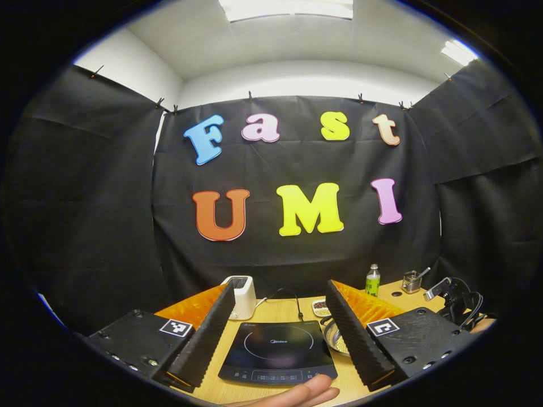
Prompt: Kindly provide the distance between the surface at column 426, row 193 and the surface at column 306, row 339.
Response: 113.6 cm

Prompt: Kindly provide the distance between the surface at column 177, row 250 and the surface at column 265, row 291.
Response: 54.0 cm

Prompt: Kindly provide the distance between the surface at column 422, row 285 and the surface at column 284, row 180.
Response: 103.8 cm

